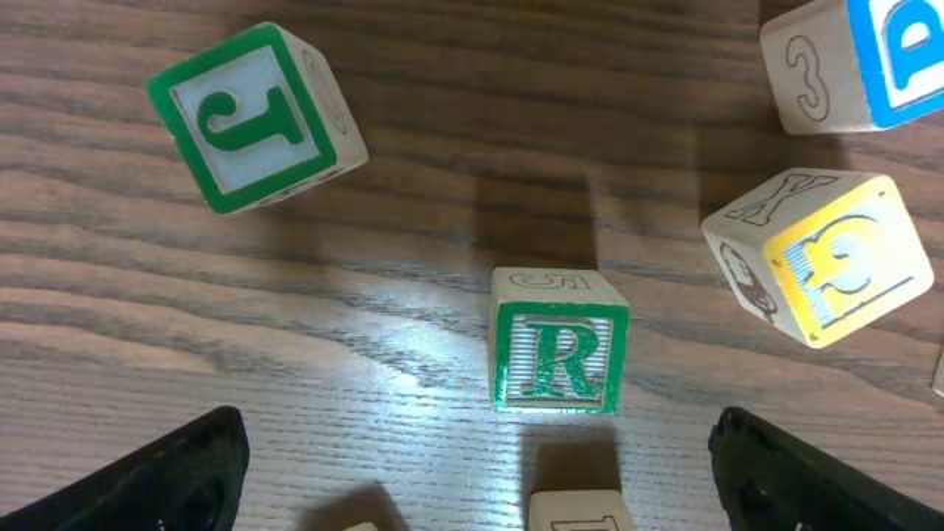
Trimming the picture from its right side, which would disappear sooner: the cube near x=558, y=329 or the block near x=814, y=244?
the block
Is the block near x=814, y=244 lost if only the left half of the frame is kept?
yes
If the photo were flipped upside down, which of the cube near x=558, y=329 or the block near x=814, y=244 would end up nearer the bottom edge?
the block
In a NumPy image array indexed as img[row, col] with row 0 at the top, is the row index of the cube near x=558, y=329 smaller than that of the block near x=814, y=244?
no
